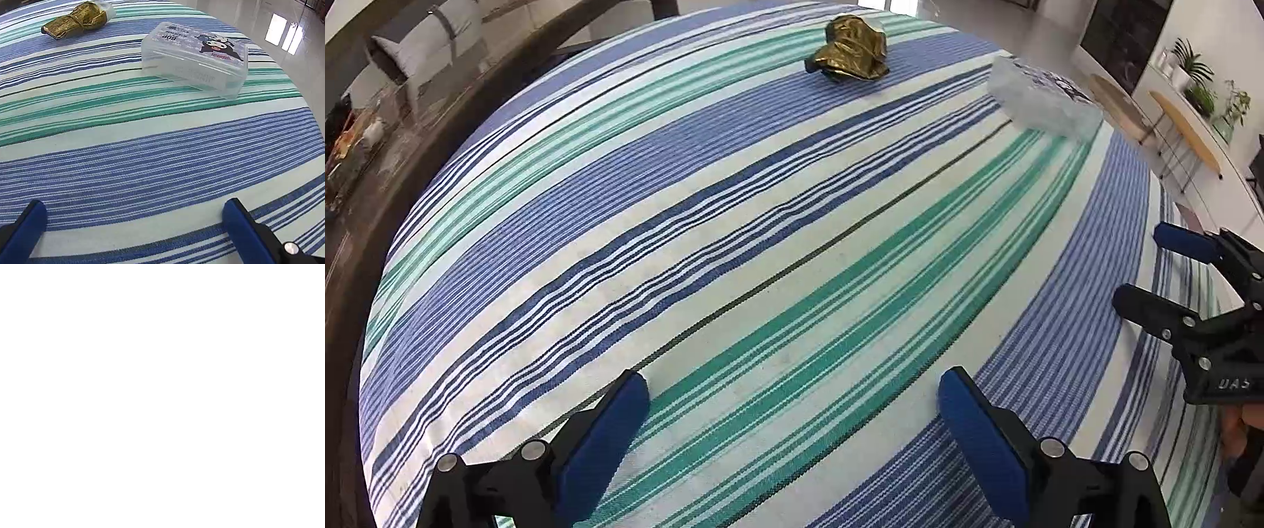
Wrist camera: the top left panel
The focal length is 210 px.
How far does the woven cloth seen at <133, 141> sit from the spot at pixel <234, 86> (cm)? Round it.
~9 cm
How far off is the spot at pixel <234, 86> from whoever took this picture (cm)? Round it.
~16 cm
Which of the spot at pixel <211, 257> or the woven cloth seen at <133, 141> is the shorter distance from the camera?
the spot at pixel <211, 257>
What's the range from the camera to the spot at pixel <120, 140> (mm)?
~137 mm
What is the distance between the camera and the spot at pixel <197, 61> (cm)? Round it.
~16 cm
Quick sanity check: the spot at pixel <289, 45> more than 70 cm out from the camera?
yes
